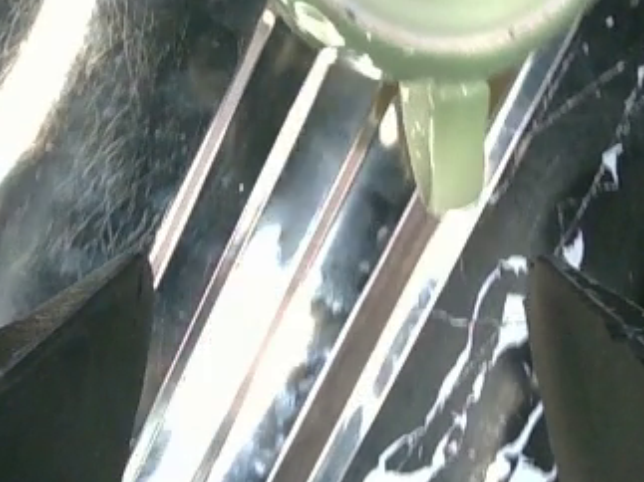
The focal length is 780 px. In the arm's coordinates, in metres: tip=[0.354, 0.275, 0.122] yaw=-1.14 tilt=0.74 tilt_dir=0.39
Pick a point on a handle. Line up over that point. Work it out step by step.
Handle: pixel (443, 114)
Going straight down, the gripper lands at: (331, 185)
Offset right in the image ≈ 0.026 m
Offset up in the image ≈ 0.027 m
Image right, in the arm's axes = (cos(yaw), sin(yaw)) = (cos(-1.14), sin(-1.14)) = (0.418, -0.909)
Image up, in the arm's axes = (-sin(yaw), cos(yaw)) = (0.909, 0.418)
Move = offset right × image right + offset up × image up = 0.026 × (0.418, -0.909) + 0.027 × (0.909, 0.418) = (0.035, -0.012) m
Target = tip + move = (0.354, 0.275) + (0.035, -0.012) = (0.389, 0.263) m
Length of the move = √(0.035² + (-0.012)²) = 0.037 m
Lined up to begin with (within 0.02 m)? 0.037 ≥ 0.02, so no
